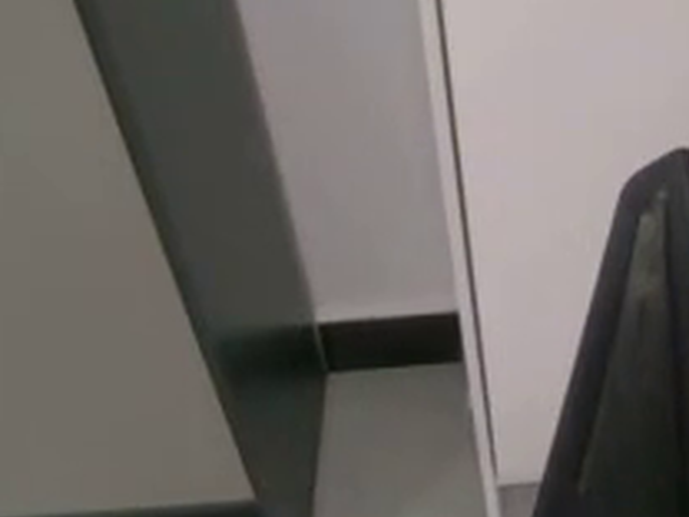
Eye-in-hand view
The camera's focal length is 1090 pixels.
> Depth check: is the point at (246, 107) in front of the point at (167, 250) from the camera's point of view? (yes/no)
No
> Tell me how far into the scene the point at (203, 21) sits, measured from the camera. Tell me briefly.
Maybe 78.5 cm.
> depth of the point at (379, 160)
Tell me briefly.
Approximately 99.1 cm.
